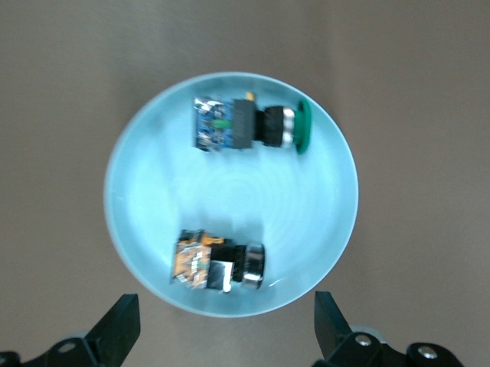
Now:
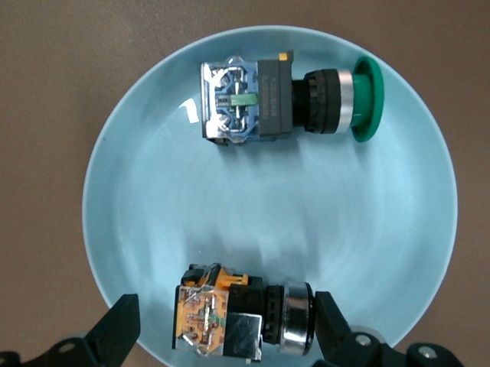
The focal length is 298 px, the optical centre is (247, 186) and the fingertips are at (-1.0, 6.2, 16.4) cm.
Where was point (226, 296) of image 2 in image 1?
[209, 250]
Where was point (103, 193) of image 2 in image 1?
[120, 178]
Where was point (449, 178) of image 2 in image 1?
[354, 180]
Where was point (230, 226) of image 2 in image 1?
[210, 204]
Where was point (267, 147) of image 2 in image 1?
[236, 153]
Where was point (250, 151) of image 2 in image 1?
[225, 155]
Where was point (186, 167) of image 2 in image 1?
[180, 163]
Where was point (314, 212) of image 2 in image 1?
[267, 198]
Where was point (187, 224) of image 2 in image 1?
[179, 201]
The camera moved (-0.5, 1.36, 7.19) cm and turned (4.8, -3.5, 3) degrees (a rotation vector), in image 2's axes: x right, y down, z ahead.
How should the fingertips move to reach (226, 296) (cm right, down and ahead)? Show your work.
In image 1: (209, 250)
Lens distortion: small
Without the rotation = (209, 250) rotated by (-4.8, 3.5, -3) degrees = (231, 278)
Shift in y = 278 - 296 = -18 px
Pixels from centre = 278 - 186 = 92 px
Depth = (focal length · move down - pixels from centre · move ahead) / shift = (298 · 1.36 - 92 · 7.19) / (-18) = (405.28 - 661.48) / (-18) = -256.2 / (-18) = 14.2 cm
Right of the camera = (x - centre x) · depth / focal length = (226 - 247) · 14.2 / 298 = -1.0 cm
Down from the camera = (y - centre y) · depth / focal length = (296 - 186) · 14.2 / 298 = 5.2 cm
From the fingertips = (right, down, depth) - fingertips = (-1.0, 5.2, 14.2) - (-1.0, 6.2, 16.4) = (0.0, -1.0, -2.2) cm
Between the fingers? maybe
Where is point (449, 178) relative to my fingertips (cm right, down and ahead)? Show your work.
In image 1: (354, 180)
Lens distortion: small
Without the rotation = (354, 180) rotated by (-4.8, 3.5, -3) degrees = (375, 199)
Shift in x = 375 - 449 = -74 px
Pixels from centre = 375 - 247 = 128 px
Depth = (focal length · move right - pixels from centre · move ahead) / shift = (298 · (-0.5) - 128 · 7.19) / (-74) = (-149 - 920.32) / (-74) = -1069.32 / (-74) = 14.5 cm
Right of the camera = (x - centre x) · depth / focal length = (449 - 247) · 14.5 / 298 = 9.8 cm
Down from the camera = (y - centre y) · depth / focal length = (178 - 186) · 14.5 / 298 = -0.4 cm
From the fingertips = (right, down, depth) - fingertips = (9.8, -0.4, 14.5) - (-1.0, 6.2, 16.4) = (10.8, -6.6, -1.9) cm
Between the fingers? no
